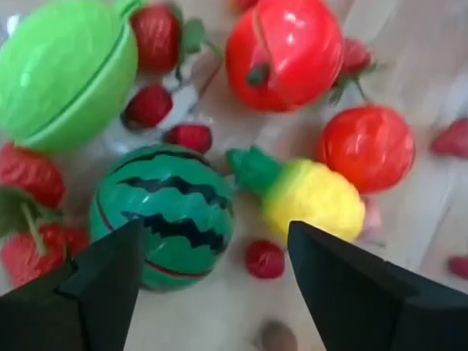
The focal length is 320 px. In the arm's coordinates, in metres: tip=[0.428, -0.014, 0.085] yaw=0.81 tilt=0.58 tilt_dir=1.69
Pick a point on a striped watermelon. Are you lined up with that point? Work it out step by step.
Striped watermelon: at (163, 188)
Spot straight below the gripper: (197, 230)
Error right in the image: about -0.014 m
Error up in the image: about 0.016 m
Image right, in the arm's axes = (cos(yaw), sin(yaw)) = (cos(0.81), sin(0.81)) = (0.689, 0.724)
Image up, in the arm's axes = (-sin(yaw), cos(yaw)) = (-0.724, 0.689)
Move = error right * image right + error up * image up = -0.014 * (0.689, 0.724) + 0.016 * (-0.724, 0.689) = (-0.021, 0.001) m
Target = tip + move = (0.428, -0.014) + (-0.021, 0.001) = (0.407, -0.013) m
Length of the move = sqrt((-0.021)^2 + 0.001^2) = 0.021 m
Lined up (within 0.02 m)? 0.021 >= 0.02, so no
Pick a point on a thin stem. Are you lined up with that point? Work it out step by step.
Thin stem: at (33, 229)
Spot straight below the gripper: (197, 230)
Error right in the image: about -0.061 m
Error up in the image: about 0.000 m
Image right, in the arm's axes = (cos(yaw), sin(yaw)) = (cos(0.81), sin(0.81)) = (0.689, 0.724)
Image up, in the arm's axes = (-sin(yaw), cos(yaw)) = (-0.724, 0.689)
Move = error right * image right + error up * image up = -0.061 * (0.689, 0.724) + 0.000 * (-0.724, 0.689) = (-0.042, -0.044) m
Target = tip + move = (0.428, -0.014) + (-0.042, -0.044) = (0.386, -0.058) m
Length of the move = sqrt((-0.042)^2 + (-0.044)^2) = 0.061 m
Lined up (within 0.02 m)? 0.061 >= 0.02, so no
